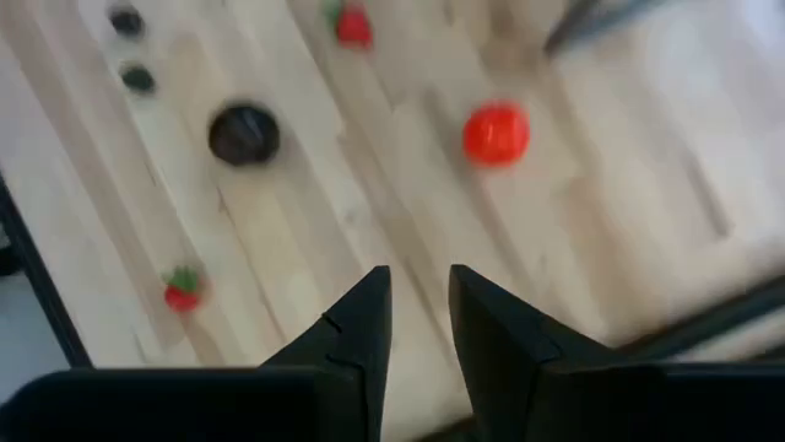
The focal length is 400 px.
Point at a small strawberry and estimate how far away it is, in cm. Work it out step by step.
Location: (180, 295)
Opposite edges: (182, 267), (182, 312)
Apparent size = 312 - 267 = 45 px
Real size: about 4.1 cm
Depth = focal length * real size / apparent size = 400 * 4.1 / 45 = 36.4 cm
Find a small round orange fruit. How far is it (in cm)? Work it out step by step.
Location: (497, 124)
Opposite edges: (464, 134), (529, 134)
Apparent size = 529 - 464 = 65 px
Real size: about 5.1 cm
Depth = focal length * real size / apparent size = 400 * 5.1 / 65 = 31.4 cm
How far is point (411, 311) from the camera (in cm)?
36.2
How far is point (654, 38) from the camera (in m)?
0.343
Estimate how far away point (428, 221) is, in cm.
35.9
